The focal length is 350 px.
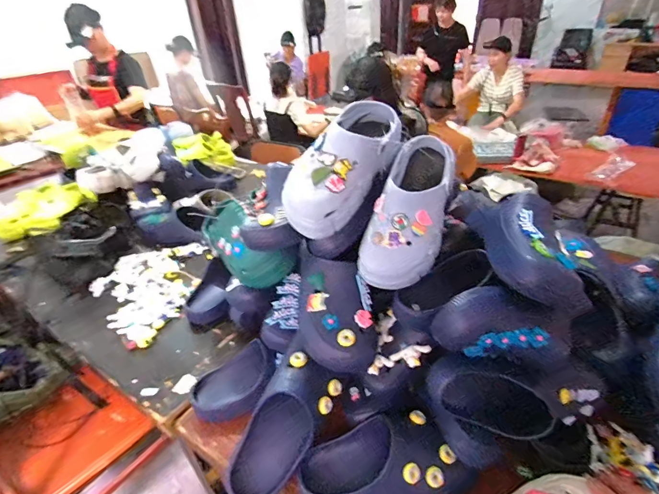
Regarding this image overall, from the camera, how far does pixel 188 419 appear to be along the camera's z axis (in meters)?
0.655

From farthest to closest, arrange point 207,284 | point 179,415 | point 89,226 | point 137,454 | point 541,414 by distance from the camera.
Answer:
point 137,454 → point 89,226 → point 207,284 → point 179,415 → point 541,414

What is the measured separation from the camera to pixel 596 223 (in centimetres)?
209.1

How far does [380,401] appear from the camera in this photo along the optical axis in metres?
0.577

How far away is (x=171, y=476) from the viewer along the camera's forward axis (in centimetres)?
135.5

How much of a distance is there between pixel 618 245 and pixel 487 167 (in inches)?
29.83

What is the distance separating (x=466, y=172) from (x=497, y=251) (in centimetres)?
156.8

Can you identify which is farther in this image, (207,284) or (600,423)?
(207,284)

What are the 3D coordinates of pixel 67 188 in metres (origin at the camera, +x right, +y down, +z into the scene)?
(-0.893, -0.203, 1.266)

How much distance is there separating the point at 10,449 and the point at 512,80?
2921 mm

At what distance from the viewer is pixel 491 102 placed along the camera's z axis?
2449mm

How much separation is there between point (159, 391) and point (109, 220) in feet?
2.088

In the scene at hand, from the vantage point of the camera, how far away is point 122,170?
122.6 cm

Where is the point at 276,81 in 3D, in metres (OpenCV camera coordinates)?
(-0.373, -1.203, 2.532)

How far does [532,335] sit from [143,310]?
83.0 cm

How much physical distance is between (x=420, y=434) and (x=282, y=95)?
2.539 m

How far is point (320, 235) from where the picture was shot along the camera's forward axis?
526mm

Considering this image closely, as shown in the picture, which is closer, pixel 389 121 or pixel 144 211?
pixel 389 121

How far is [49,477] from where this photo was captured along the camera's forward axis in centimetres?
106.0

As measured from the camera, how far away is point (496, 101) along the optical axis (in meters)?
2.409

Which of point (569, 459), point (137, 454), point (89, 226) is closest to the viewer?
point (569, 459)

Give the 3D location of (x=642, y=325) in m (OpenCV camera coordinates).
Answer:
(0.480, 0.119, 0.512)

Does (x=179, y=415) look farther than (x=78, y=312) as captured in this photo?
No
